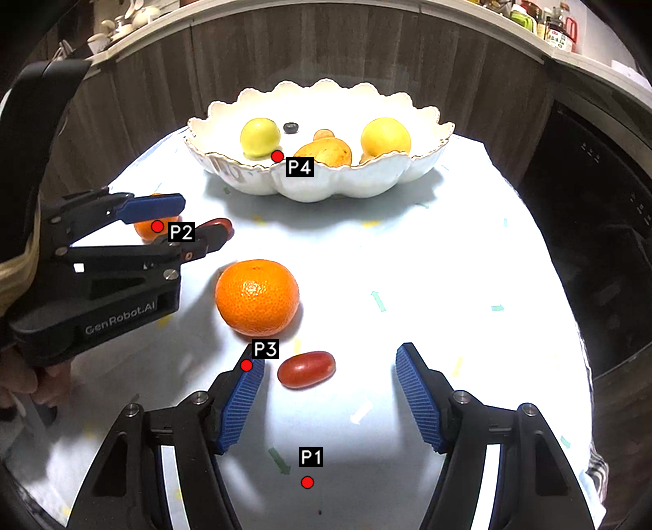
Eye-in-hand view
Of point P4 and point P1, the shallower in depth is point P1.
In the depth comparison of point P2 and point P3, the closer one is point P3.
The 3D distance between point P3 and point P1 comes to 2.7 in.
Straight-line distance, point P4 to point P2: 6.1 in.
